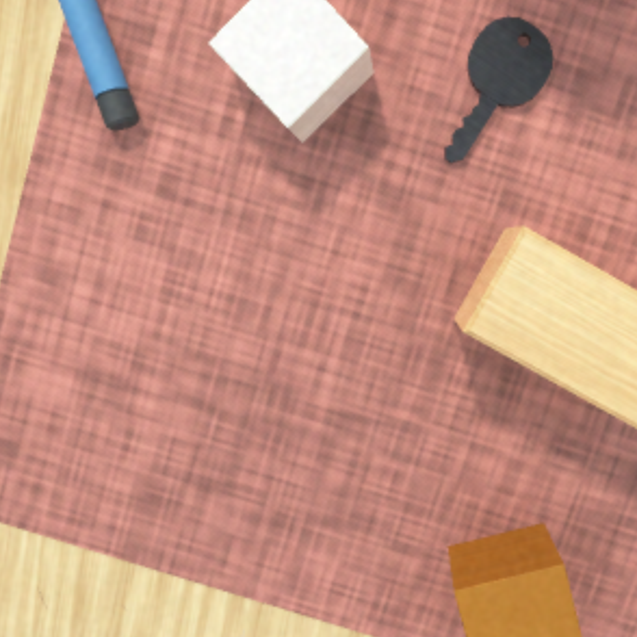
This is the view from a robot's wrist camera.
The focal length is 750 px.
quick check: the block at pixel (583, 328) or the spot at pixel (250, 412) closer to cam?
The block at pixel (583, 328)

If you stretched a string from the key at pixel (501, 76) straight to the spot at pixel (451, 213), how long would it be?
Around 4.4 cm

Tell me how far into the scene the key at pixel (501, 76) sits, measured from the camera.
Around 23.0 cm

